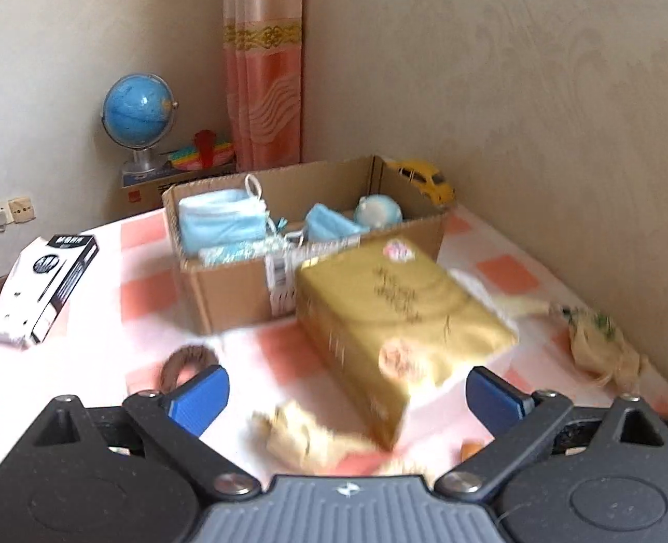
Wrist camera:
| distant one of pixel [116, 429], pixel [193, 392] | pixel [193, 392] |
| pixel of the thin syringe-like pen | Thin syringe-like pen not visible. |
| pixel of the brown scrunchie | [185, 362] |
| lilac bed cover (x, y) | Not in the image. |
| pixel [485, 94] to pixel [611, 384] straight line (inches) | 13.5 |
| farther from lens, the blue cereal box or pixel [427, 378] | Can't see any blue cereal box. |
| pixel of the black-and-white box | [49, 283] |
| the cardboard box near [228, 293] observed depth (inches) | 10.7 |
